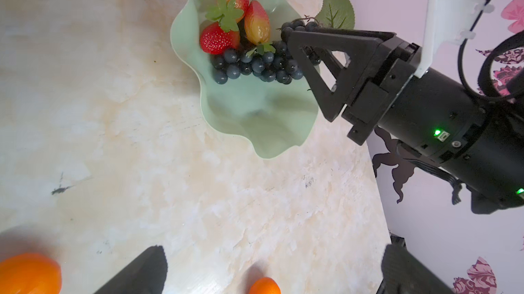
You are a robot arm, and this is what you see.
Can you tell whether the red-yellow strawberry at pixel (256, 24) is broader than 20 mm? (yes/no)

yes

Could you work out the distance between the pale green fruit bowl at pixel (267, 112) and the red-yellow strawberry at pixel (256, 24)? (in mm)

approx. 120 mm

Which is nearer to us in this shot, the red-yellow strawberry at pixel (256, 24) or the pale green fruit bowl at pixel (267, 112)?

the red-yellow strawberry

